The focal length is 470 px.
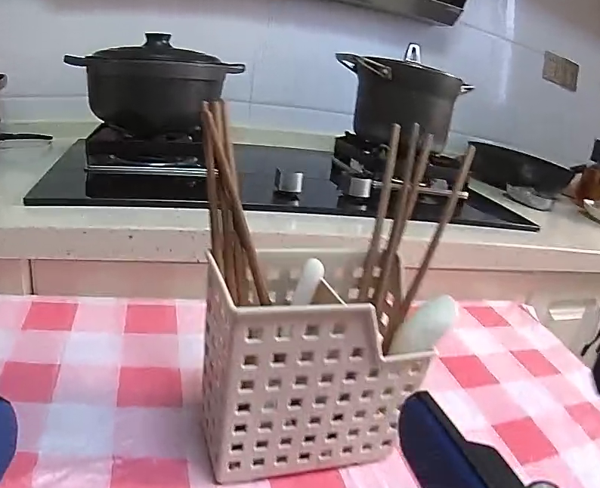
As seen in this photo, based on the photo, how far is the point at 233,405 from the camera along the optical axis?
0.262 m

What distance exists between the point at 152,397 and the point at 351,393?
0.178 meters

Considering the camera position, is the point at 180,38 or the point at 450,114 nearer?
the point at 450,114

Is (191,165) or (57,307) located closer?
(57,307)

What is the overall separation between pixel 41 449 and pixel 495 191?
101.0 centimetres

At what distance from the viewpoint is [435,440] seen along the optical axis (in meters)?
0.098

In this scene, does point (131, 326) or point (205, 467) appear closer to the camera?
point (205, 467)

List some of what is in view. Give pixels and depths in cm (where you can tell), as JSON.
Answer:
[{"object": "black hob", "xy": [271, 184]}, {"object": "cream perforated utensil basket", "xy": [305, 388], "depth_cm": 27.5}]

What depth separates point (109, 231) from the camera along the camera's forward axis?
460 millimetres

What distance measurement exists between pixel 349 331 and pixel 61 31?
3.122 feet

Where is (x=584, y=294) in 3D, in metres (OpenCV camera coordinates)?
(0.557, 0.085, 0.777)

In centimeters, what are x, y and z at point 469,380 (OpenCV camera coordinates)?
(18.7, 14.1, 46.4)

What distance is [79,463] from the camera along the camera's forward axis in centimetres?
28.0

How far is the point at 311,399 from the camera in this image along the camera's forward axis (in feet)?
0.922

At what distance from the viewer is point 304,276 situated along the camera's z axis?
313 mm

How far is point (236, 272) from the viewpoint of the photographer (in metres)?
0.300

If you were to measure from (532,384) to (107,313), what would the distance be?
1.602 feet

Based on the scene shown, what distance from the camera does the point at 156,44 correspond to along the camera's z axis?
676 mm
